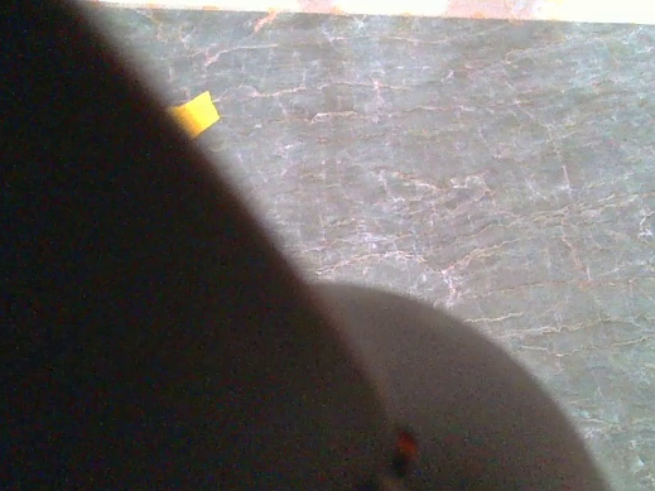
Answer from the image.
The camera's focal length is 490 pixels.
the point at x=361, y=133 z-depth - 41.0 centimetres.
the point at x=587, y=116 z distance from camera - 40.0 centimetres.
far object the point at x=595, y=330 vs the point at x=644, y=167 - The point at x=644, y=167.
